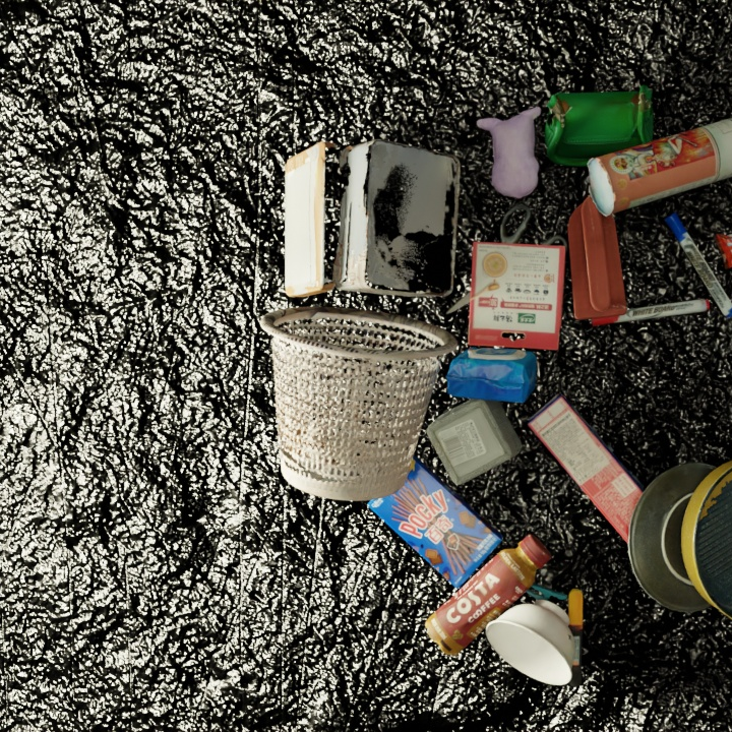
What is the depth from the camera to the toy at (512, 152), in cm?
116.0
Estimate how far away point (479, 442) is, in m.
1.082
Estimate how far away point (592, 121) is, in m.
1.078
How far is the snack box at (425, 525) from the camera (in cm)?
117.6
